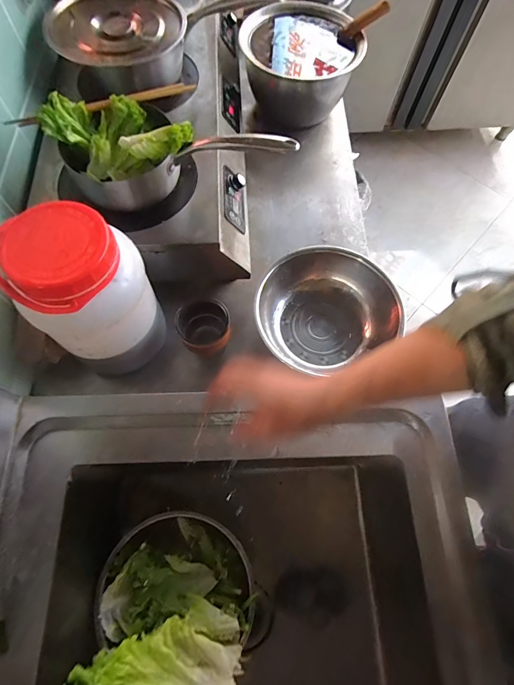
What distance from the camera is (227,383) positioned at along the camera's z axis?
0.44 meters

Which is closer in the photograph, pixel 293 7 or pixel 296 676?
pixel 296 676

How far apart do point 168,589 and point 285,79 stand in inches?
39.89

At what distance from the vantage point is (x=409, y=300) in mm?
1569

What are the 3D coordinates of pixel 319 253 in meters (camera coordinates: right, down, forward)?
(0.119, -0.171, 0.690)

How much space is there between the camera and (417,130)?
5.576 feet

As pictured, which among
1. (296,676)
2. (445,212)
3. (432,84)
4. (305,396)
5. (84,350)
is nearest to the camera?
(305,396)

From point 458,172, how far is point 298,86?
1.40 m

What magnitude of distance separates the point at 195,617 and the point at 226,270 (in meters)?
0.59

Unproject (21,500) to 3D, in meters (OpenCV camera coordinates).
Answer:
(-0.334, 0.224, 0.510)

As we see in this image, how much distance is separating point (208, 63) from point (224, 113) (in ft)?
0.41

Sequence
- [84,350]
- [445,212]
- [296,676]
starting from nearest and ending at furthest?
[84,350], [296,676], [445,212]

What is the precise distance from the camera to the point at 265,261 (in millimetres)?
760

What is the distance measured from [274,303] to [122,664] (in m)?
0.55

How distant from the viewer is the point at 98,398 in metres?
0.56

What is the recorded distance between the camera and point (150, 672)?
0.33m

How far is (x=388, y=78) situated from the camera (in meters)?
1.50

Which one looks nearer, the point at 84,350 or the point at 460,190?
the point at 84,350

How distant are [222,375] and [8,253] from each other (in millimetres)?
289

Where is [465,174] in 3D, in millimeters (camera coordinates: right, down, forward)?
(1046, -841, 1802)

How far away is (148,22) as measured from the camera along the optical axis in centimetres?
67.5

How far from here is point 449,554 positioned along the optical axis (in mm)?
487

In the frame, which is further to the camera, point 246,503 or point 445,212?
point 445,212
